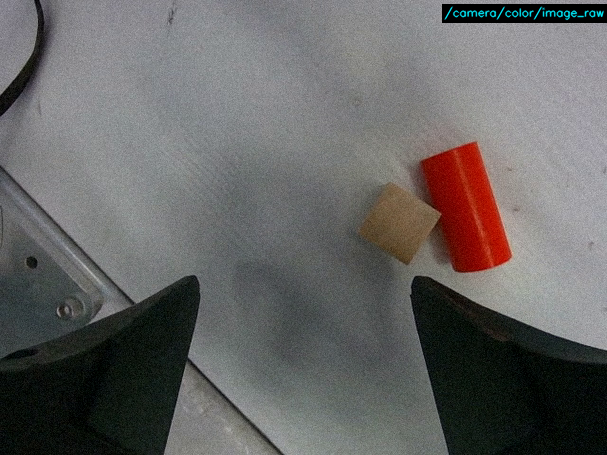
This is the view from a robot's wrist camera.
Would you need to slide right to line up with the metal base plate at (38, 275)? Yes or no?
no
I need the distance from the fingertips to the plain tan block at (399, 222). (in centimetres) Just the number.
4.2
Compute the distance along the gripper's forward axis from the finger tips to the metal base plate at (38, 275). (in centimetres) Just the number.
1.5
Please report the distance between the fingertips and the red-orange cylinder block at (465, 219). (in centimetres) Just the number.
6.6
